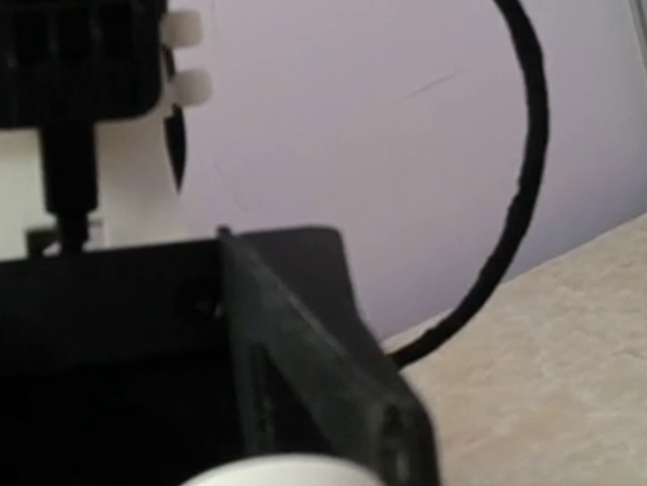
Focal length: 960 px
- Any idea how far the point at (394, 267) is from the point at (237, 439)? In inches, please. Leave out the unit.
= 26.8
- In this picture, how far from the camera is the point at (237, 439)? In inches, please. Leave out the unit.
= 6.8
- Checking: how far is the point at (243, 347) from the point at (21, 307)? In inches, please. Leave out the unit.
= 1.5
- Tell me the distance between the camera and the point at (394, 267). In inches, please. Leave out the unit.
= 33.3
